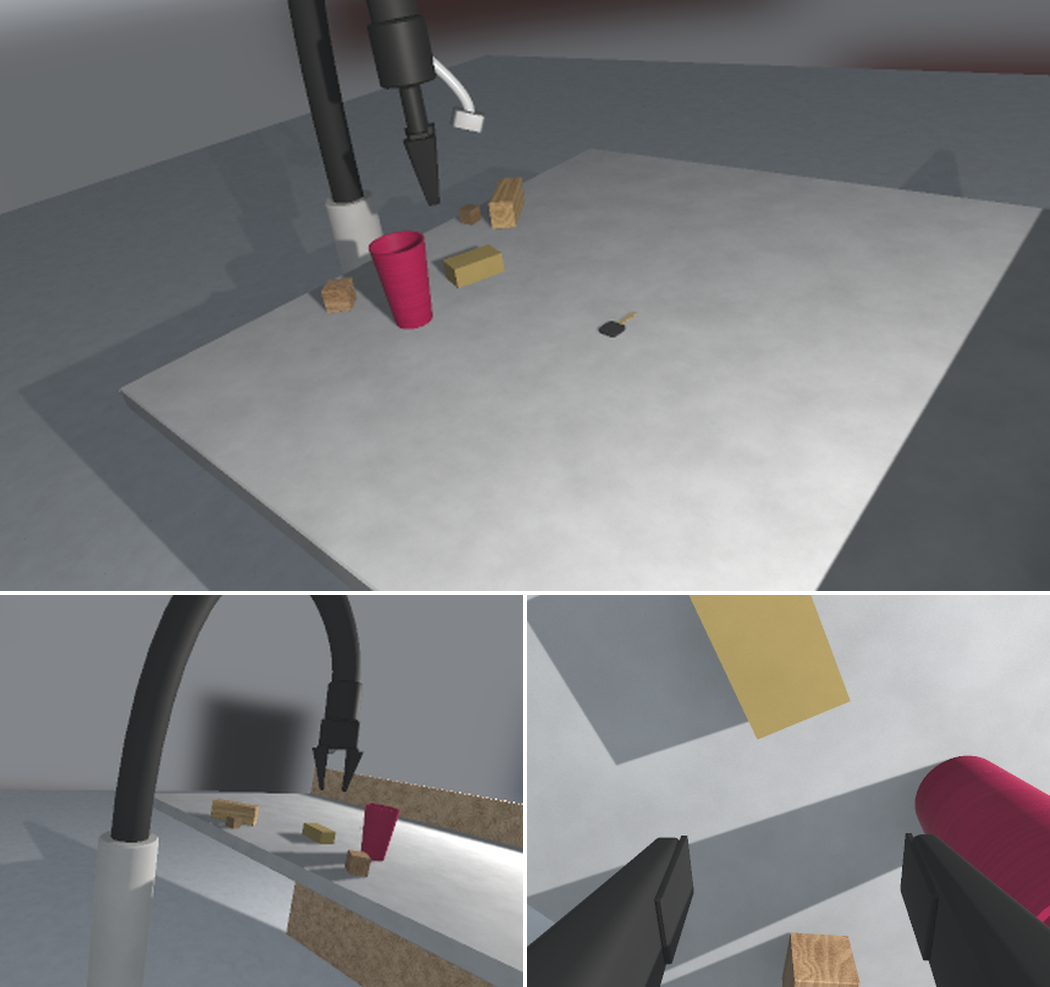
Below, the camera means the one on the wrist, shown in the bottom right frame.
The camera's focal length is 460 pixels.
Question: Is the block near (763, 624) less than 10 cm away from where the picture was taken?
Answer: No.

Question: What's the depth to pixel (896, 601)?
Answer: 19.1 cm.

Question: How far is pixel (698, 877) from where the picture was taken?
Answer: 24.7 cm.

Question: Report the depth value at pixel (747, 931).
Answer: 26.5 cm.

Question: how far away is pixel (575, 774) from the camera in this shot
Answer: 21.8 cm.

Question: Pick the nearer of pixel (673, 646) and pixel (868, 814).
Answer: Pixel (673, 646).

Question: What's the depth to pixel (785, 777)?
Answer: 22.5 cm.

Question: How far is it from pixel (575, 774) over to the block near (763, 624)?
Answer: 11.7 cm.

